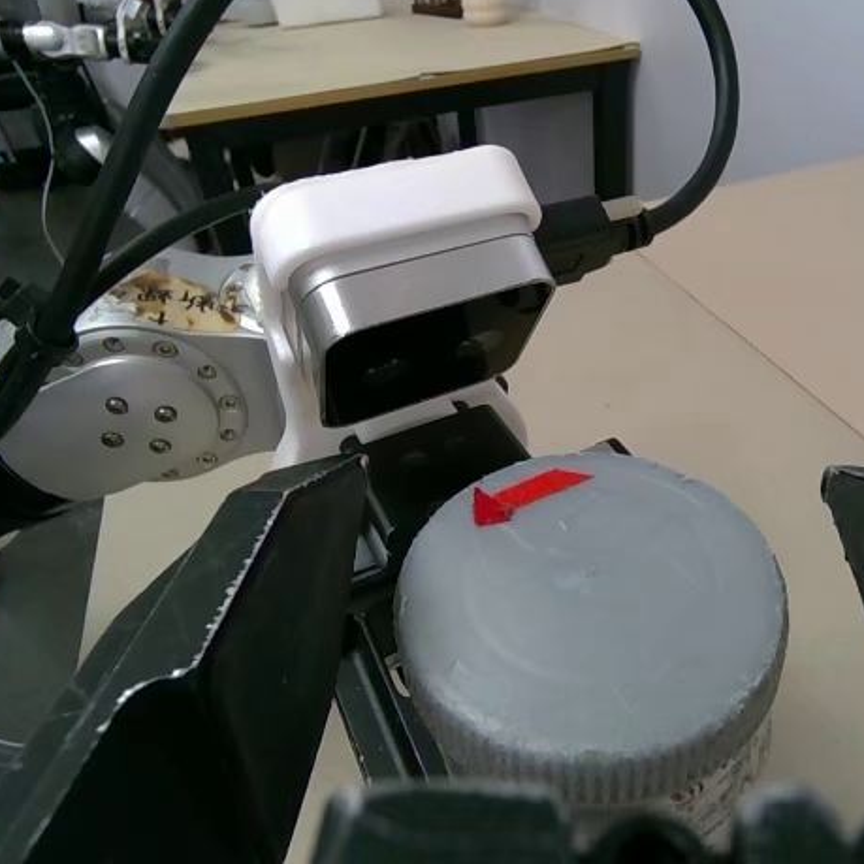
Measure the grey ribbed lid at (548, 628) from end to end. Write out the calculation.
Actual span ≈ 4.9 cm
Endpoints: (398, 628), (785, 628)
Span in pixels = 785 - 398 = 387 px
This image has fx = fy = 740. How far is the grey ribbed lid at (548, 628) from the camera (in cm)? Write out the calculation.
Depth = focal length × actual span / span in pixels = 740 × 4.9 / 387 = 9.4 cm
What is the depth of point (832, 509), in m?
0.101
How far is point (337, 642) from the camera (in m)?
0.088
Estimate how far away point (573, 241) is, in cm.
14.7
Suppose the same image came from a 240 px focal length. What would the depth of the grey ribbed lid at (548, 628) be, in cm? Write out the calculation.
Depth = focal length × actual span / span in pixels = 240 × 4.9 / 387 = 3.0 cm
